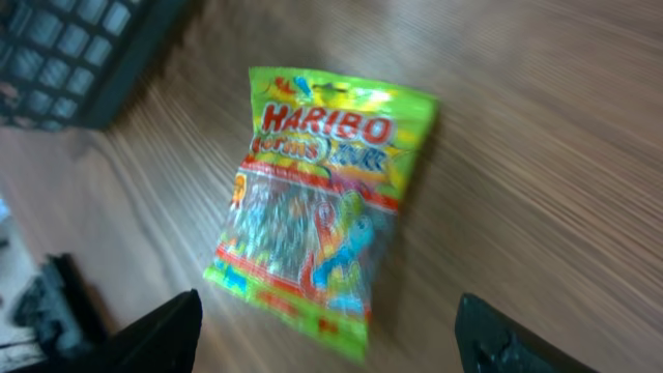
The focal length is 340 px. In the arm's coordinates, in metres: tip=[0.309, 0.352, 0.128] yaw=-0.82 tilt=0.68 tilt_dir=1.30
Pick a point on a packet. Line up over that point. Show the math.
Packet: pixel (342, 125)
Spot straight below the gripper: (411, 266)
Gap right in the image ≈ -0.040 m
Gap up in the image ≈ 0.093 m
Image right, in the arm's axes = (cos(yaw), sin(yaw)) = (cos(-0.82), sin(-0.82)) = (0.682, -0.731)
Image up, in the arm's axes = (-sin(yaw), cos(yaw)) = (0.731, 0.682)
Move = gap right × image right + gap up × image up = -0.040 × (0.682, -0.731) + 0.093 × (0.731, 0.682) = (0.041, 0.093) m
Goal = tip + move = (0.309, 0.352) + (0.041, 0.093) = (0.350, 0.445) m
Distance to move = √(0.041² + 0.093²) = 0.102 m
Lined up before moving (within 0.02 m)? 0.102 ≥ 0.02, so no
